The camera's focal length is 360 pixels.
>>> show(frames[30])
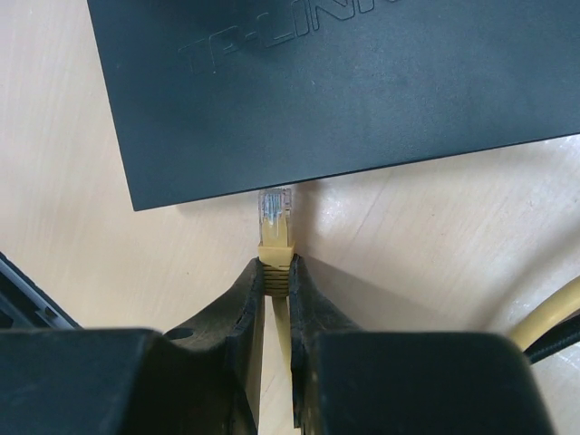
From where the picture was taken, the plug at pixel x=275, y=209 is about 131 mm away.
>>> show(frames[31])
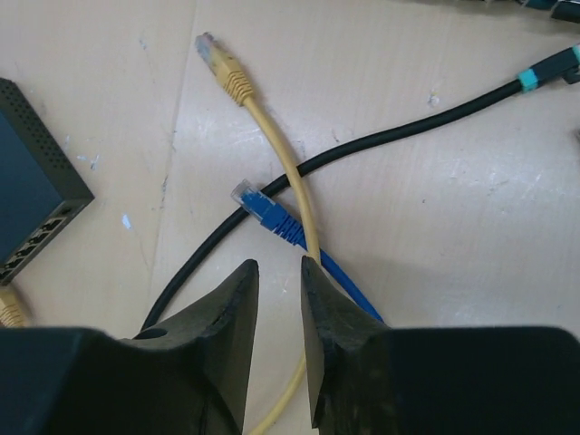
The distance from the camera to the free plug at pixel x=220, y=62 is 191 mm.
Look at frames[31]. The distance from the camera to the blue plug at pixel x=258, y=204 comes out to 189 mm.
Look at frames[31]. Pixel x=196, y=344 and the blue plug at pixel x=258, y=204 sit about 129 mm from each other.
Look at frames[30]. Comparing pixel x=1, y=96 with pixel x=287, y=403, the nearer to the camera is pixel x=287, y=403.
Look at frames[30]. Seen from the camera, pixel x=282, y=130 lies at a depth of 119 mm.
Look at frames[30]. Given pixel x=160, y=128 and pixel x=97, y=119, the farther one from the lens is pixel x=97, y=119.
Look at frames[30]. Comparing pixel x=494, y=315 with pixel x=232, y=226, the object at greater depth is pixel x=232, y=226.
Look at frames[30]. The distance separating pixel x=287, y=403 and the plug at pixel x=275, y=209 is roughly 78 mm.
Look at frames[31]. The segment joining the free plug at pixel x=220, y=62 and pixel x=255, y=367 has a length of 175 mm.
